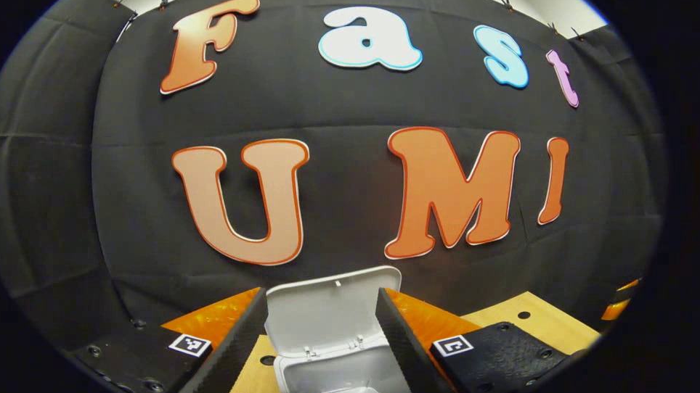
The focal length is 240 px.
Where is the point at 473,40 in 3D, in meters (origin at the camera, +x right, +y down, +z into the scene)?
(0.355, -0.459, 0.422)

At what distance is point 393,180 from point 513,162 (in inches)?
13.39

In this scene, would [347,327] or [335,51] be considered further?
[335,51]

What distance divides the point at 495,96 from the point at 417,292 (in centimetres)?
60.7

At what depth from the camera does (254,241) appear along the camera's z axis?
0.46m

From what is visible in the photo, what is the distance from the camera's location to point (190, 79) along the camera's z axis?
0.37 m

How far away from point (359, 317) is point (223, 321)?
0.946 feet

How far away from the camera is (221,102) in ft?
1.29

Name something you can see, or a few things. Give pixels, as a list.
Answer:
- white garbage bin [340, 388]

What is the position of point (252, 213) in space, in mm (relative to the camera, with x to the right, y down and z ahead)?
(-200, 42, 450)

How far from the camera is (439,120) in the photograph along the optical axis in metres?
0.45

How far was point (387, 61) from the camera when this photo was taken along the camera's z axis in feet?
1.37

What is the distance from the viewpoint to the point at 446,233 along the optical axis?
499 millimetres

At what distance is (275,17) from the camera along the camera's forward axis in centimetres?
36.8

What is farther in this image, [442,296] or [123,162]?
[442,296]

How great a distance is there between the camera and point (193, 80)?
372 millimetres

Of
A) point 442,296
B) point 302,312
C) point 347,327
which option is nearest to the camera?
point 302,312

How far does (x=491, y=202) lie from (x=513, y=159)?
0.461ft
